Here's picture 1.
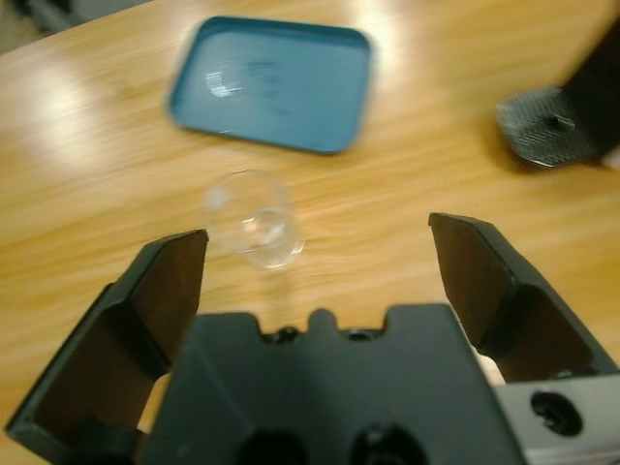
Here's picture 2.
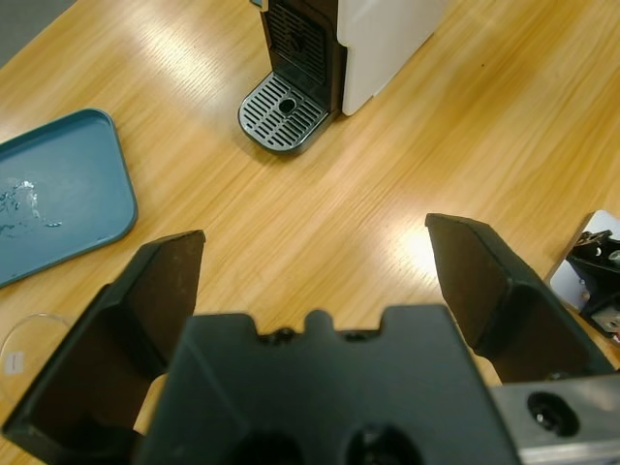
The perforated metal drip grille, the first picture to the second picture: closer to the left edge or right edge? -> left edge
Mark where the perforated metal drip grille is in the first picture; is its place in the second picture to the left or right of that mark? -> left
